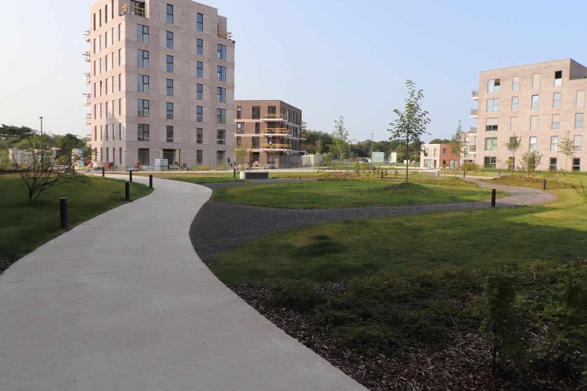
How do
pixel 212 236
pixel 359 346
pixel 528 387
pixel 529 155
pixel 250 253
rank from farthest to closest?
1. pixel 529 155
2. pixel 212 236
3. pixel 250 253
4. pixel 359 346
5. pixel 528 387

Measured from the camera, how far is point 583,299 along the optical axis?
3182mm

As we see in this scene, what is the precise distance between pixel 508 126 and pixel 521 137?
3.12 metres

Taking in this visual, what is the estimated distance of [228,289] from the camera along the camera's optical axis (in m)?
5.84

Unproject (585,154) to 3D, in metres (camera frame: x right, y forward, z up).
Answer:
(38.28, 51.11, 5.42)

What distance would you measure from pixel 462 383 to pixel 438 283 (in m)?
2.69

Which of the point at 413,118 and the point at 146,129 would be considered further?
the point at 146,129

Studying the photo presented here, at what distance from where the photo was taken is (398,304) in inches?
202

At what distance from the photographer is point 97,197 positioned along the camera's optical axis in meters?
17.5

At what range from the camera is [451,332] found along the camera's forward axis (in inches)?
174

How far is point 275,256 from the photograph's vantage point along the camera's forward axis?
26.3ft

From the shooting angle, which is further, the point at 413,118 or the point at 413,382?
the point at 413,118

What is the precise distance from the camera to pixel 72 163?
53.6ft

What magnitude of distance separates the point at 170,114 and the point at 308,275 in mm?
52638

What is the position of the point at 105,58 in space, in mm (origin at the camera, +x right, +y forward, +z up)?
(-24883, 54671, 18314)

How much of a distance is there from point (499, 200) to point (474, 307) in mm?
16932

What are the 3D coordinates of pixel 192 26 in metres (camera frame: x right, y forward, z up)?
(-13.74, 55.72, 23.24)

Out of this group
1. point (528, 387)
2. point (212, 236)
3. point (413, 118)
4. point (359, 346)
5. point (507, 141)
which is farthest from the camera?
point (507, 141)

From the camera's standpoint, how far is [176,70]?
54853 millimetres

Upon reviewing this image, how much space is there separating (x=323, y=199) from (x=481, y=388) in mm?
15479

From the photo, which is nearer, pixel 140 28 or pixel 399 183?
pixel 399 183

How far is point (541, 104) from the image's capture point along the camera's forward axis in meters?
55.7

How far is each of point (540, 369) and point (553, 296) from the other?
0.85 metres
